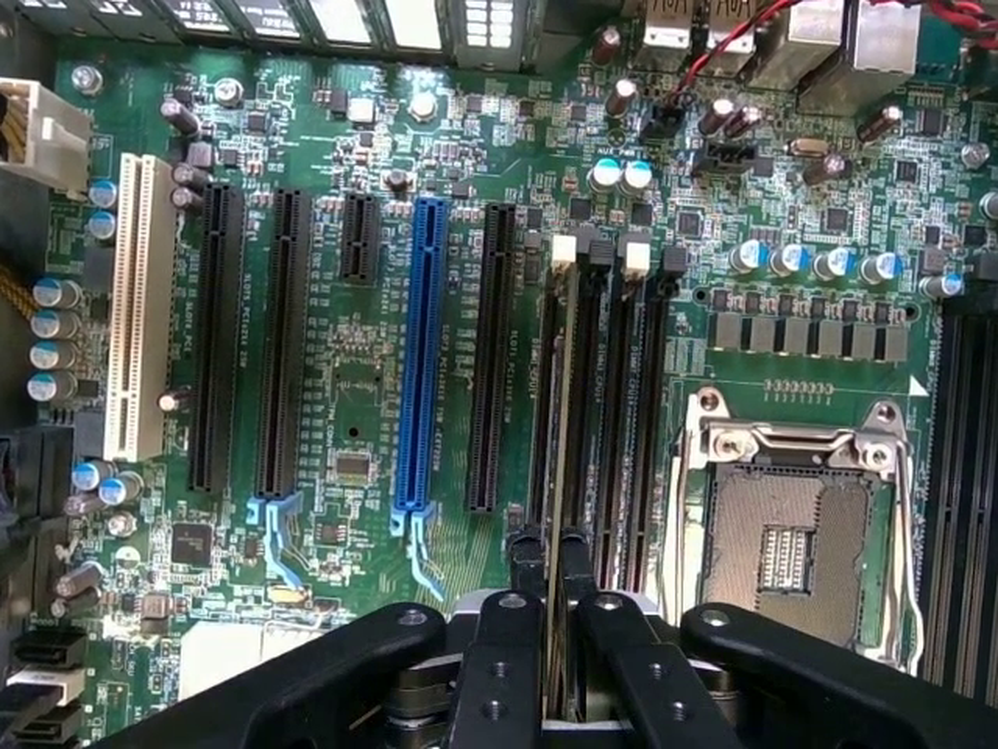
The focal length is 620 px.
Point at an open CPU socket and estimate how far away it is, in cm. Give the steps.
Position in the image: (788, 546)
Edges: (666, 519), (911, 536)
Apparent size = sqrt((911 - 666)^2 + (536 - 519)^2) = 246 px
Actual size: about 7.6 cm
Depth = focal length * actual size / apparent size = 620 * 7.6 / 246 = 19.2 cm
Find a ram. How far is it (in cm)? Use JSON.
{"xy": [557, 392], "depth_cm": 18.5}
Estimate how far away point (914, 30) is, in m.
0.159
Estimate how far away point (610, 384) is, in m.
0.184
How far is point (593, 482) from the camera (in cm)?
18.8
